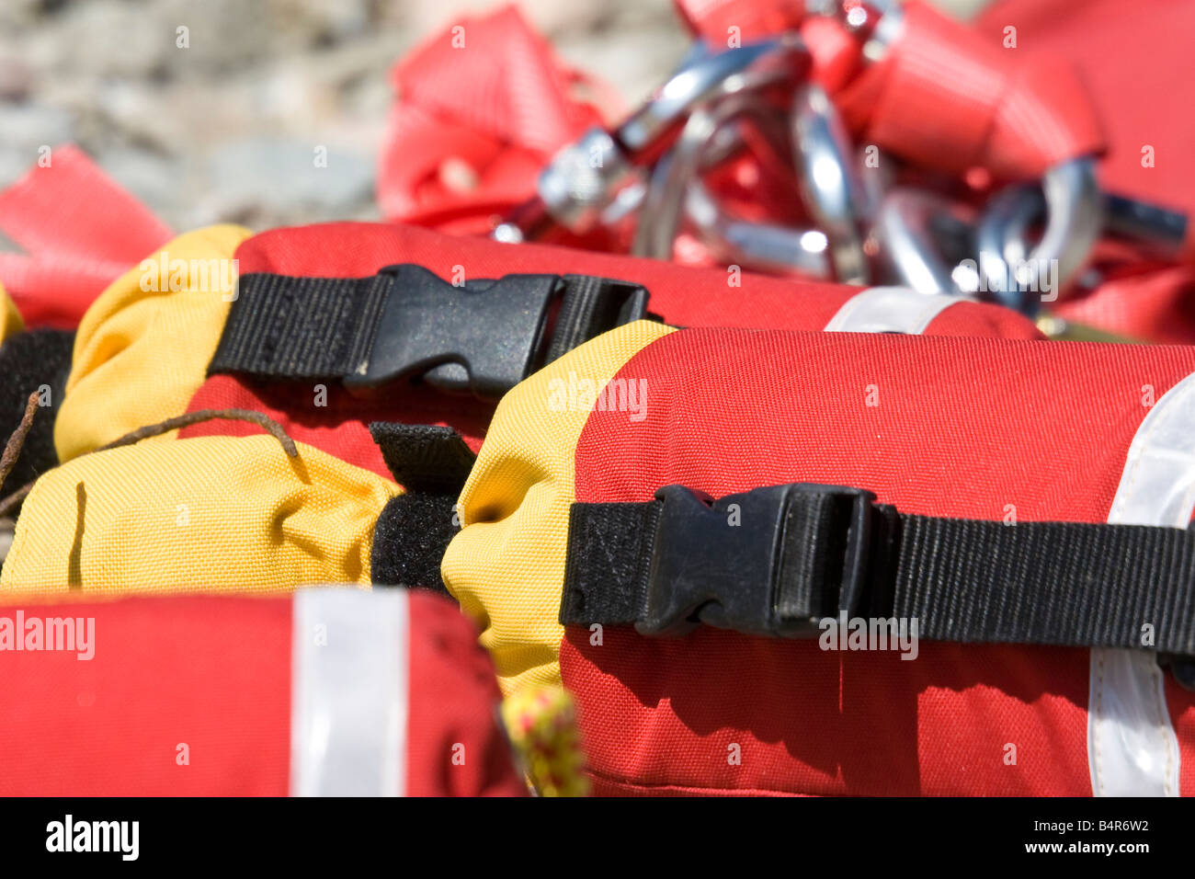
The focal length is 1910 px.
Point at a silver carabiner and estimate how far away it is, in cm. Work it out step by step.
Location: (648, 135)
Opposite edges: (497, 238), (793, 35)
Apparent span = √((793 − 497)² + (238 − 35)²) = 359 px
Physical span ≈ 10.5 cm
Depth = focal length × physical span ÷ apparent span = 1910 × 10.5 ÷ 359 = 55.9 cm
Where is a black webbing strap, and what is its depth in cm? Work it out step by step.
Location: (416, 326)
Opposite edges: (222, 334), (642, 316)
Apparent span = √((642 − 222)² + (334 − 316)²) = 420 px
Physical span ≈ 9.3 cm
Depth = focal length × physical span ÷ apparent span = 1910 × 9.3 ÷ 420 = 42.3 cm
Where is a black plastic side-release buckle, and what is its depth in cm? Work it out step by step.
Location: (476, 329)
Opposite edges: (345, 379), (645, 301)
Apparent span = √((645 − 345)² + (379 − 301)²) = 310 px
Physical span ≈ 6.8 cm
Depth = focal length × physical span ÷ apparent span = 1910 × 6.8 ÷ 310 = 41.9 cm
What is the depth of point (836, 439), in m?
0.370
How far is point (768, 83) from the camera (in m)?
0.564
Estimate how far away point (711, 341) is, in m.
0.390
